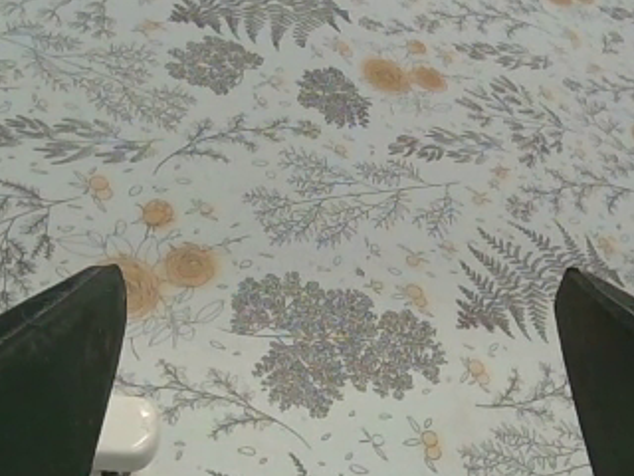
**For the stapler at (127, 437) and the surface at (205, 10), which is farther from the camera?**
It would be the surface at (205, 10).

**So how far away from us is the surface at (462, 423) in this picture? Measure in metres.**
Estimated at 0.446 m.

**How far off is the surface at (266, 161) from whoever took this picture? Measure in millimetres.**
Roughly 511 mm from the viewpoint.

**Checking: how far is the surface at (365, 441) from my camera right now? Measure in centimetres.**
The surface at (365, 441) sits about 41.9 cm away.

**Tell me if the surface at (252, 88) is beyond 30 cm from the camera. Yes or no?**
yes

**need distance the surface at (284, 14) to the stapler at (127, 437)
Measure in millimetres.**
My estimate is 386 mm.

